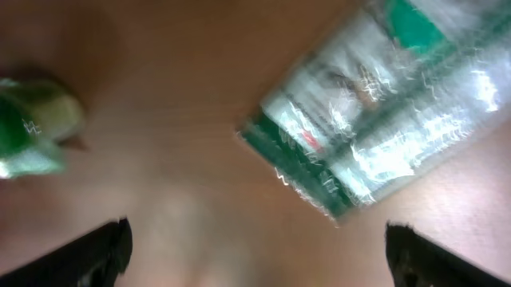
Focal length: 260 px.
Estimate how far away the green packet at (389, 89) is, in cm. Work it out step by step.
Actual size ≈ 14.4 cm
Edge pixels: (344, 27), (441, 160)
Apparent size = √((441 - 344)² + (160 - 27)²) = 165 px
Distance = focal length × actual size / apparent size = 260 × 14.4 / 165 = 22.7 cm
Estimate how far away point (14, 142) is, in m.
0.260
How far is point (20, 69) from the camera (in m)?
0.311
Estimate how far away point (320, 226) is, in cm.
29.3
